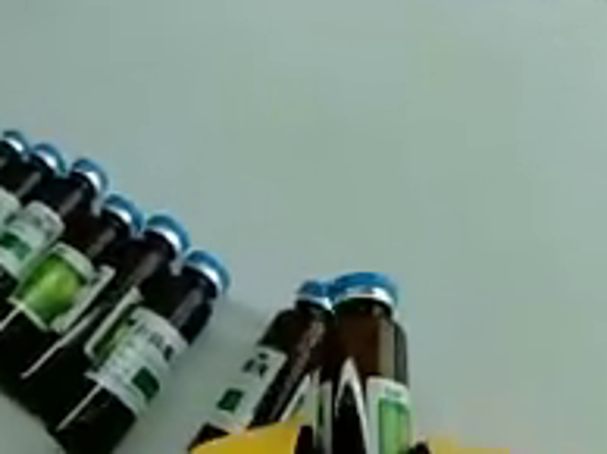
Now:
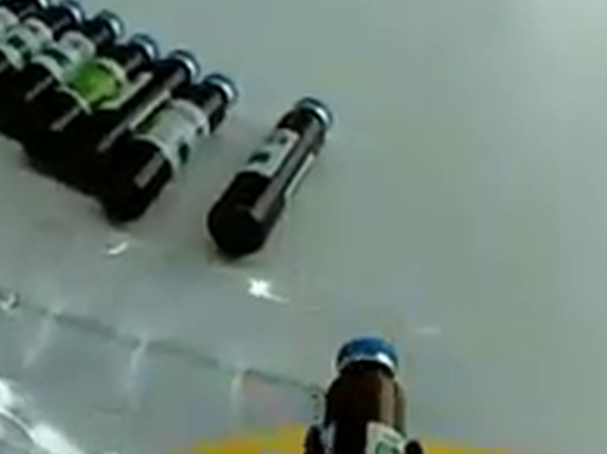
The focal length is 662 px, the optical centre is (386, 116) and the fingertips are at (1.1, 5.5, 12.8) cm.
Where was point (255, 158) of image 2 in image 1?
[248, 368]
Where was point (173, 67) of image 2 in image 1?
[147, 248]
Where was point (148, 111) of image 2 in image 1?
[107, 325]
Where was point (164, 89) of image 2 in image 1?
[131, 286]
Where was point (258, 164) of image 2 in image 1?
[248, 380]
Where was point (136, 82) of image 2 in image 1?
[96, 282]
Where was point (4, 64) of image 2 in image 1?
out of view
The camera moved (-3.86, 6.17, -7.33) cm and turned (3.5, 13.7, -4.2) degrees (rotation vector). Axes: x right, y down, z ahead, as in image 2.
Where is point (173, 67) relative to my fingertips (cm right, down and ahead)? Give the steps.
In image 1: (147, 248)
Lens distortion: large, but it has little effect on this depth
Corrected for the turn = (147, 248) rotated by (-3.5, -13.7, 4.2) degrees = (-71, 284)
Shift in x = -71 − 173 = -244 px
Pixels from centre = -71 − 386 = -457 px
Depth = (focal length × move right − pixels from centre × move ahead) / shift = (662 × (-3.86) − (-457) × (-7.33)) / (-244) = (-2555.32 − 3349.81) / (-244) = -5905.13 / (-244) = 24.2 cm
Right of the camera ≈ -8.1 cm
Down from the camera ≈ -1.9 cm
From the fingertips = (right, down, depth) − fingertips = (-8.1, -1.9, 24.2) − (1.1, 5.5, 12.8) = (-9.2, -7.4, 11.4) cm
Between the fingers? no
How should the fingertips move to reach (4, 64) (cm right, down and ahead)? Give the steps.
In image 1: out of view, so can't triangulate
Estimated depth ≈ 21.0 cm
Right of the camera ≈ -13.8 cm
Down from the camera ≈ -1.9 cm
From the fingertips = (right, down, depth) − fingertips = (-13.8, -1.9, 21.0) − (1.1, 5.5, 12.8) = (-14.9, -7.4, 8.2) cm
Between the fingers? no
